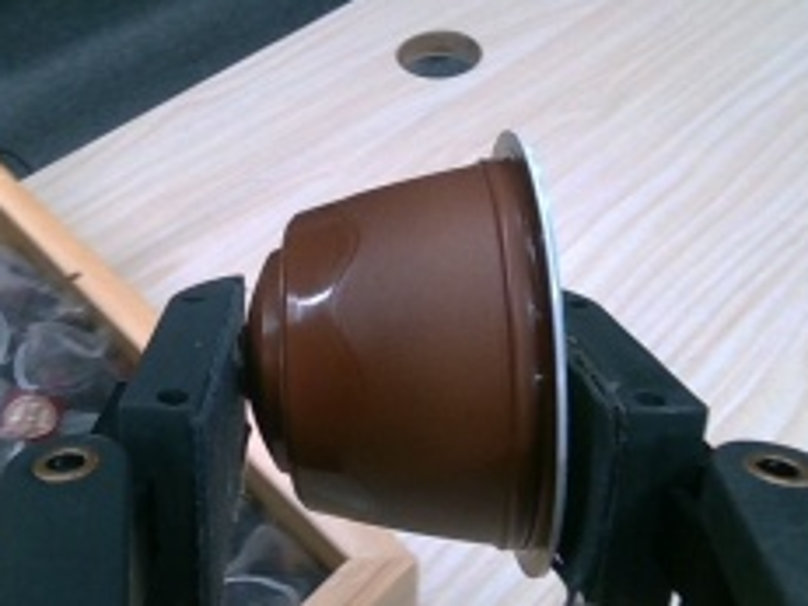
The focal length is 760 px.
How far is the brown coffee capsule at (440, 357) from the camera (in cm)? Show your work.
Actual size ≈ 3.6 cm
Endpoints: (248, 368), (563, 351)
Apparent size = √((563 − 248)² + (368 − 351)²) = 315 px
Distance from the camera = focal length × actual size / apparent size = 760 × 3.6 / 315 = 8.7 cm
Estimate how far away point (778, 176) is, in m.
0.361
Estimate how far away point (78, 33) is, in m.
1.794
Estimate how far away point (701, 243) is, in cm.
34.0
